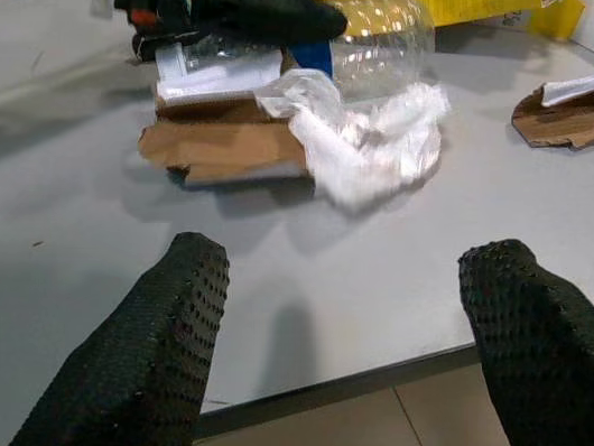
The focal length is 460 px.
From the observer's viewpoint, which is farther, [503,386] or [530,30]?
[530,30]

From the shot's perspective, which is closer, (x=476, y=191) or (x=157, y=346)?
(x=157, y=346)

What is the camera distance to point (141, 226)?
200mm

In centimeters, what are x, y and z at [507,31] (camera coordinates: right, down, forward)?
(15.9, -14.5, 33.4)

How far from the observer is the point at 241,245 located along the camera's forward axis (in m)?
0.190

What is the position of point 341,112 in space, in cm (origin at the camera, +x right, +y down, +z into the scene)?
(2.1, -5.2, 21.1)

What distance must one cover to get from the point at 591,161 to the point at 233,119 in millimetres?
179

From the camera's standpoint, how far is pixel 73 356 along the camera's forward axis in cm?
6.4

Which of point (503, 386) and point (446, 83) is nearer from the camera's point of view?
point (503, 386)

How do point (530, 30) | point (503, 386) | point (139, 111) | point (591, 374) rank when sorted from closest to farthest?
point (591, 374)
point (503, 386)
point (139, 111)
point (530, 30)

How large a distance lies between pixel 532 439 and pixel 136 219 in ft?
0.578

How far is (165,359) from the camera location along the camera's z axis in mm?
65

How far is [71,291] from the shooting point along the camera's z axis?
0.176m

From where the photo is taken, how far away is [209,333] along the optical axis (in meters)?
0.088

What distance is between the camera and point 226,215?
8.03 inches

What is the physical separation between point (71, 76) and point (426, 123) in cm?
23.5

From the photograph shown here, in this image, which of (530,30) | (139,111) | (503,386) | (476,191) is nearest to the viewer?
(503,386)

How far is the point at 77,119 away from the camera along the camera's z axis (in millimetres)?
266

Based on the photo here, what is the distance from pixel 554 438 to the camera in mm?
65

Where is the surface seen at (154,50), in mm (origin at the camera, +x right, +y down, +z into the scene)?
(-73, -87, 231)

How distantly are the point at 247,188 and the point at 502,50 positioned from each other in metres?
0.222

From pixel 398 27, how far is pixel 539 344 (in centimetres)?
21.3

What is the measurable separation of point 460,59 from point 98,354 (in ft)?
1.016
